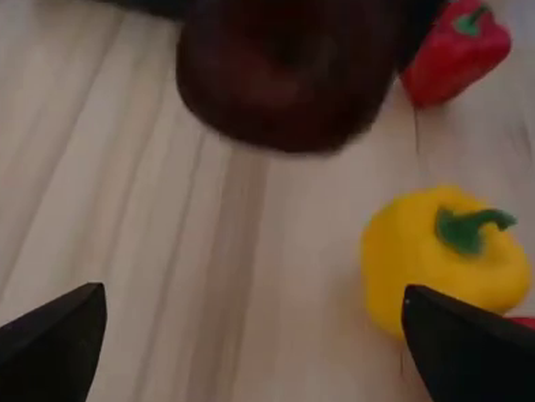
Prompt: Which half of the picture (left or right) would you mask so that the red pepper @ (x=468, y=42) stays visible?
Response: left

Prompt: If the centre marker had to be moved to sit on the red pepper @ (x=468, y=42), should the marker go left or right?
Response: right

